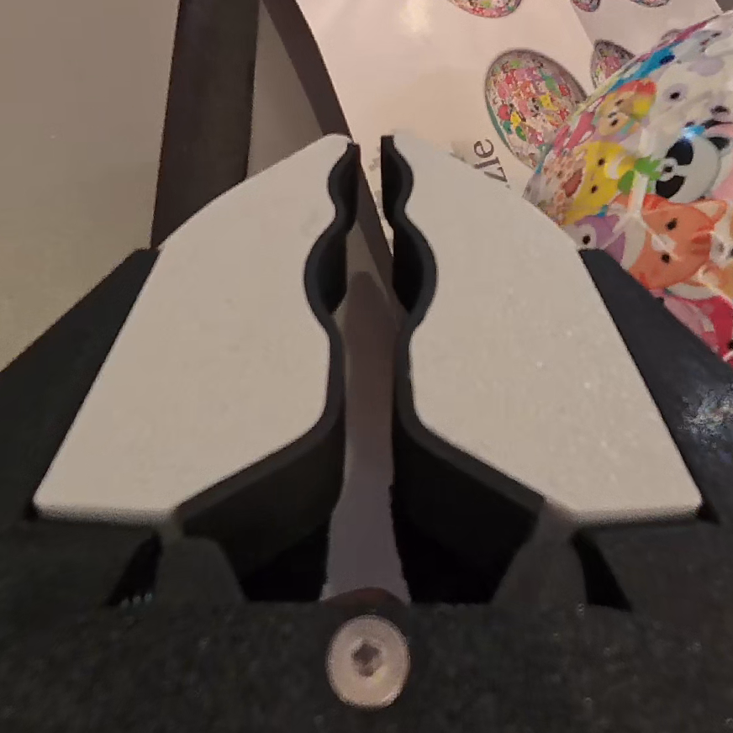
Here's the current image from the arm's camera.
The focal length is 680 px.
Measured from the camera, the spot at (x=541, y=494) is 6.9 cm away.
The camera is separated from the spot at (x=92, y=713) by 5.5 cm.
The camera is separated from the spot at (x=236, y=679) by 5.6 cm.
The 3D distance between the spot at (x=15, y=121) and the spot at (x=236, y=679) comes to 16.4 cm.
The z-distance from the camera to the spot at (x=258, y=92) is 19.0 cm.
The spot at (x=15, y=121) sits 16.8 cm from the camera.
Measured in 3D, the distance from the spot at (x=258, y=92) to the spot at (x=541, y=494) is 16.1 cm.
